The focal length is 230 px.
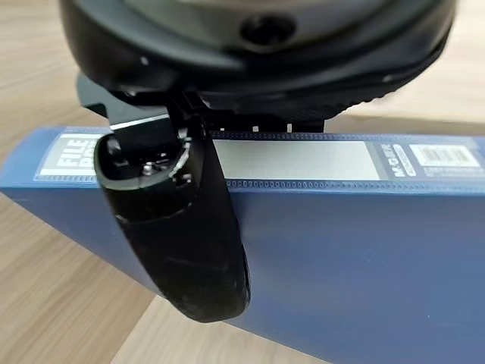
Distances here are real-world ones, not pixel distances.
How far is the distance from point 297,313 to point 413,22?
6.10 inches

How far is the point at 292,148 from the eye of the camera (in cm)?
8.6

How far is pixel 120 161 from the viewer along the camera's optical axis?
0.209 feet

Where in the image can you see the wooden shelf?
(45, 257)

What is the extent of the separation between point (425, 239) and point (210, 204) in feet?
0.30

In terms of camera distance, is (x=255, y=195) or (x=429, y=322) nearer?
(x=255, y=195)

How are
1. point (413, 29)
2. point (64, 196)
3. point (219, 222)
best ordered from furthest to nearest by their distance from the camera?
point (64, 196) > point (219, 222) > point (413, 29)

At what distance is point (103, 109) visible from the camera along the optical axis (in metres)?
0.06

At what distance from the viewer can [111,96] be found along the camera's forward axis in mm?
61

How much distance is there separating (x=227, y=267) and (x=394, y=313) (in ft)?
0.41

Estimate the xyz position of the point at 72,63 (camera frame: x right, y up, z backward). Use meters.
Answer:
(-0.152, 0.113, -0.204)

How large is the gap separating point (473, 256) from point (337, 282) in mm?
59

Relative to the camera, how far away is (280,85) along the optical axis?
2.10 inches

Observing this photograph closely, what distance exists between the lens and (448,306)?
5.05 inches

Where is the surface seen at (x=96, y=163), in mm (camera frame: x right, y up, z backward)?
(-39, 7, -61)

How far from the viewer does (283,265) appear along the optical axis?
0.365 feet

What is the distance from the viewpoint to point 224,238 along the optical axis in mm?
74

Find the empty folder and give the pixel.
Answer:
(333, 227)

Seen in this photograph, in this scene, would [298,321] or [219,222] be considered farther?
[298,321]
